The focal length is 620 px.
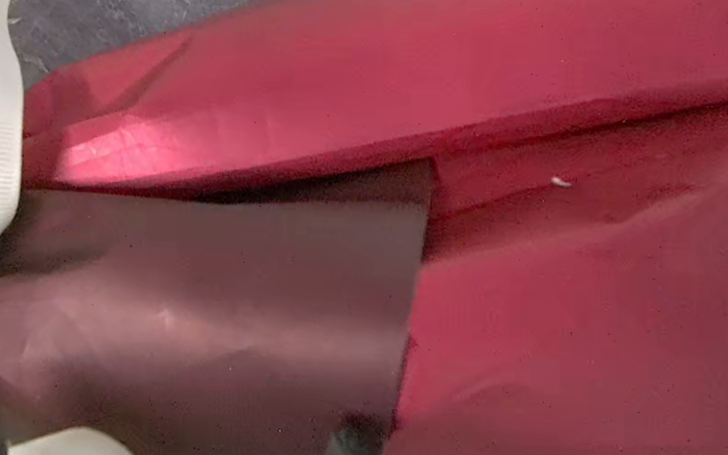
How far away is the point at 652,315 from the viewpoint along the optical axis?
121mm

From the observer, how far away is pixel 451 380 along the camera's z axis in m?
0.112

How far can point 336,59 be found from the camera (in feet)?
0.422

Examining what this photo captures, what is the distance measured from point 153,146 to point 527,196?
7.2 cm

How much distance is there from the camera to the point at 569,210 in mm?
127

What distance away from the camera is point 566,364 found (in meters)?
0.116

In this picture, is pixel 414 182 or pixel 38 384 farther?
pixel 414 182

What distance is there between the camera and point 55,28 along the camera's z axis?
175 millimetres

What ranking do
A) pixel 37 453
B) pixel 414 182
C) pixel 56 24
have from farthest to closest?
pixel 56 24 > pixel 414 182 > pixel 37 453

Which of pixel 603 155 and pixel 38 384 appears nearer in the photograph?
pixel 38 384

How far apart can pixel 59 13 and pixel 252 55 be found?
0.093 metres

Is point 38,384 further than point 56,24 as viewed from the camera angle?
No

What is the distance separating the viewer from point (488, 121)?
131 mm

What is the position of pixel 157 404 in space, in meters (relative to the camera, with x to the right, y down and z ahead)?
(-0.036, 0.029, 0.107)

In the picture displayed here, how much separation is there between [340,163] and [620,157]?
0.050 meters

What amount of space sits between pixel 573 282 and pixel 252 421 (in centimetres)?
5.7

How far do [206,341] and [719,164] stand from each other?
9.4 cm

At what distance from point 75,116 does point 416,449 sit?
88 mm

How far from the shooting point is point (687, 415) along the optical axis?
12.0cm

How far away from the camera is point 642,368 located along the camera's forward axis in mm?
119

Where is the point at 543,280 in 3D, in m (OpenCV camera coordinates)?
(0.027, 0.007, 0.118)

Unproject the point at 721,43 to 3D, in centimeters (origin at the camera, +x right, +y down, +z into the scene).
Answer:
(6.3, -3.4, 13.9)

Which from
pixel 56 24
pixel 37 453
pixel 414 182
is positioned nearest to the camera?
pixel 37 453
